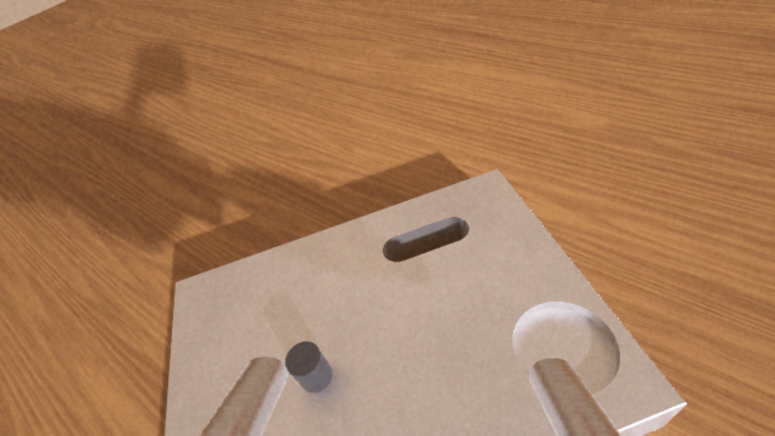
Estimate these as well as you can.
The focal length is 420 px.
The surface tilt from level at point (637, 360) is 0 degrees.
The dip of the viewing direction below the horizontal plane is 47 degrees.
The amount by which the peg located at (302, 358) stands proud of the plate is 0.02 m.
